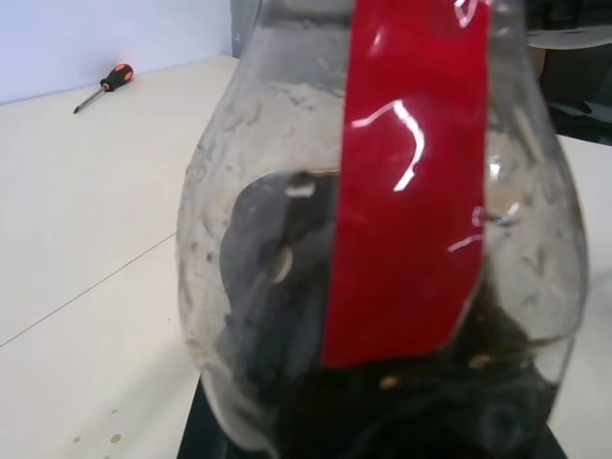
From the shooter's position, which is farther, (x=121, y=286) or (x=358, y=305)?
(x=121, y=286)

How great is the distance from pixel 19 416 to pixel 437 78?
0.245 m

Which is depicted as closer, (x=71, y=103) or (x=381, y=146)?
(x=381, y=146)

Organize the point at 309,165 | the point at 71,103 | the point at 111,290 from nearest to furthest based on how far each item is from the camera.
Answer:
the point at 309,165 < the point at 111,290 < the point at 71,103

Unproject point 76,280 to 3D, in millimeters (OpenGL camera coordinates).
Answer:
(-163, -36, -264)

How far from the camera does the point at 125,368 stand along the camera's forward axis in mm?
213

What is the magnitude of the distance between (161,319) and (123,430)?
0.070 metres

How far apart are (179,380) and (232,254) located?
0.131 meters

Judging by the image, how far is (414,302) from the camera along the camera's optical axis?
0.282ft

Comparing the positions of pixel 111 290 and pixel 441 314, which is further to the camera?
pixel 111 290

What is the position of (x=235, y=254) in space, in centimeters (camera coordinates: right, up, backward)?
(-2.1, -0.7, -11.2)

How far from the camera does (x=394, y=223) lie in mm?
88

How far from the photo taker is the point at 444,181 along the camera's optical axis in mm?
106

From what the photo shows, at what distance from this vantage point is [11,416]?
0.620 feet

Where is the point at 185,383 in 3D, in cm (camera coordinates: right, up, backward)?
(-6.7, -8.5, -20.7)

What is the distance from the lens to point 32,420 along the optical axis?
0.188 meters

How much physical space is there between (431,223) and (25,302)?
270 mm

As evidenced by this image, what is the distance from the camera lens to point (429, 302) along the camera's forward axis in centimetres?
8.9

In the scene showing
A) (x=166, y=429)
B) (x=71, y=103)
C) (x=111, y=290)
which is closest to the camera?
(x=166, y=429)

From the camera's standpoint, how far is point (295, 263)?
0.292 feet

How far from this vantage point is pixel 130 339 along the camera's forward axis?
8.97 inches

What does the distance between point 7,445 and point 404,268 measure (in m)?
0.212

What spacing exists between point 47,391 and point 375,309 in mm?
207
